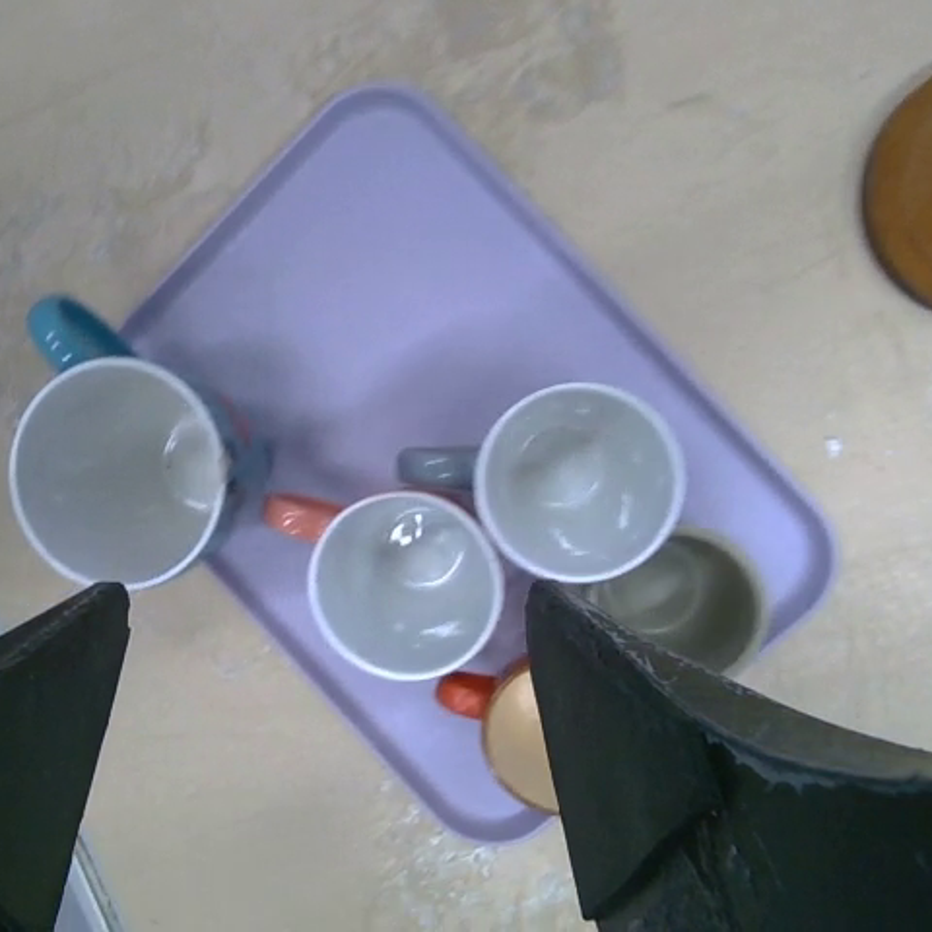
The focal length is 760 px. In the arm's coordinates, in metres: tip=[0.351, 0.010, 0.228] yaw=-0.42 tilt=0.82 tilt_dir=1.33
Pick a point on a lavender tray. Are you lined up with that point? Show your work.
Lavender tray: at (381, 296)
Where the gripper would land if lowered vertically: (408, 529)
Error right in the picture ≈ -0.022 m
Error up in the picture ≈ 0.101 m
Picture right, in the arm's axes = (cos(yaw), sin(yaw)) = (cos(-0.42), sin(-0.42)) = (0.913, -0.408)
Picture up, in the arm's axes = (-sin(yaw), cos(yaw)) = (0.408, 0.913)
Move = error right * picture right + error up * picture up = -0.022 * (0.913, -0.408) + 0.101 * (0.408, 0.913) = (0.021, 0.101) m
New position = tip + move = (0.351, 0.010) + (0.021, 0.101) = (0.372, 0.111) m
Length of the move = sqrt(0.021^2 + 0.101^2) = 0.103 m
Lined up (within 0.02 m)? 0.103 >= 0.02, so no
